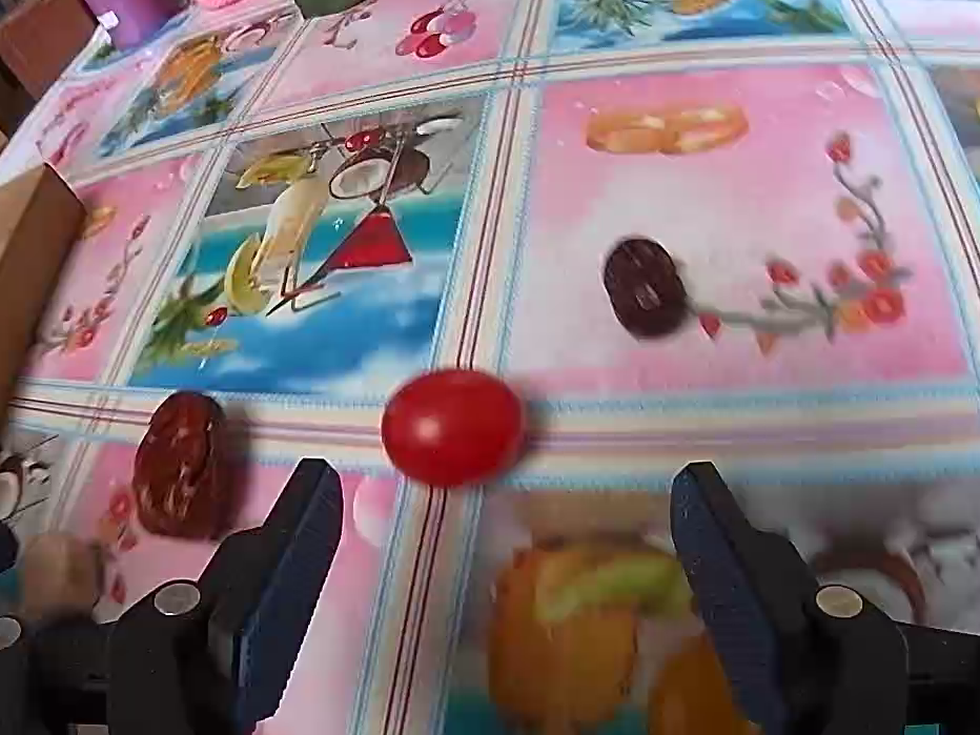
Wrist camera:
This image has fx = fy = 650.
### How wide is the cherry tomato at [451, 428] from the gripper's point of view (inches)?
1.3 inches

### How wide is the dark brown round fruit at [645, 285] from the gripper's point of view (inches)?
0.7 inches

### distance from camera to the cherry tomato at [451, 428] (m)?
0.136 metres

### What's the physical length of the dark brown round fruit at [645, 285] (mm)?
27 millimetres

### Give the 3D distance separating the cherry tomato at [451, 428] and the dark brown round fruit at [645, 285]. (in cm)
5.8 centimetres

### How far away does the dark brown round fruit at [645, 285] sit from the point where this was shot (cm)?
15.5 centimetres

